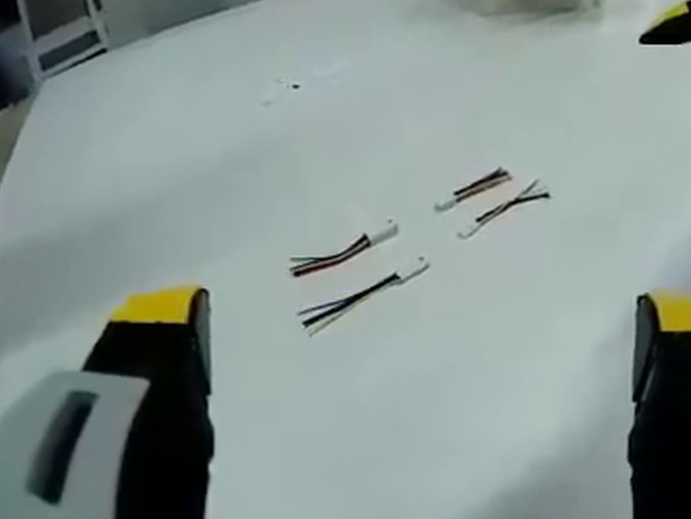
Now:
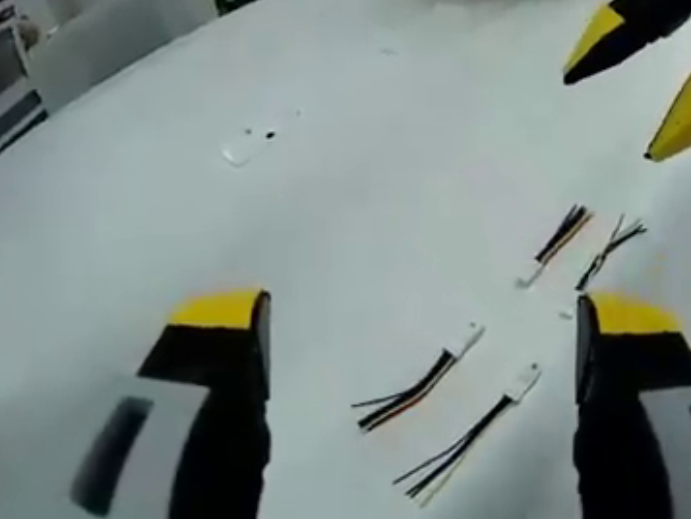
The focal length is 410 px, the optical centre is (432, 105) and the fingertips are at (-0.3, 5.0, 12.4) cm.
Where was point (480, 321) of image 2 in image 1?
[396, 221]
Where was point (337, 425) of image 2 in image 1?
[276, 269]
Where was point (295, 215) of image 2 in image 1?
[297, 141]
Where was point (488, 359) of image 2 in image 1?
[393, 248]
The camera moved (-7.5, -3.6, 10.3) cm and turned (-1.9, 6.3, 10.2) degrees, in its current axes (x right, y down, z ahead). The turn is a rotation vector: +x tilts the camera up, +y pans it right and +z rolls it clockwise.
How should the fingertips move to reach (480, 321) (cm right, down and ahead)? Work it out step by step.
Match in image 1: (396, 221)
Lens distortion: large, but it mostly cancels out here
Corrected for the turn = (396, 221) rotated by (1.9, -6.3, -10.2) degrees = (371, 216)
Disparity in x = 371 − 480 = -109 px
Pixels from centre = 371 − 432 = -61 px
Depth = (focal length × move right − pixels from centre × move ahead) ÷ disparity = (410 × (-7.5) − (-61) × 10.3) ÷ (-109) = (-3075 − (-628.3)) ÷ (-109) = -2446.7 ÷ (-109) = 22.4 cm
Right of the camera ≈ 3.0 cm
Down from the camera ≈ 13.1 cm
Offset = (right, down, depth) − fingertips = (3.0, 13.1, 22.4) − (-0.3, 5.0, 12.4) = (3.3, 8.1, 10.0) cm
Between the fingers? no
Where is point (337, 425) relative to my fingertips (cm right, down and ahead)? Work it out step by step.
Match in image 1: (276, 269)
Lens distortion: too large to triangulate
Depth by eye ≈ 16.9 cm
Right of the camera ≈ -5.2 cm
Down from the camera ≈ 17.5 cm
Offset = (right, down, depth) − fingertips = (-5.2, 17.5, 16.9) − (-0.3, 5.0, 12.4) = (-4.9, 12.5, 4.5) cm
Between the fingers? no
